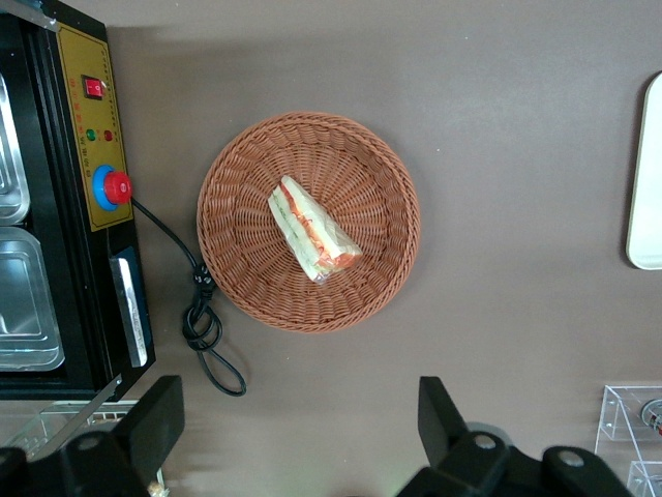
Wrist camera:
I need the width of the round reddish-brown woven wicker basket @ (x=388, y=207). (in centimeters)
Just about 29.0 centimeters.
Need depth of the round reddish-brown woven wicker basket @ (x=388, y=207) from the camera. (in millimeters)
547 millimeters, roughly.
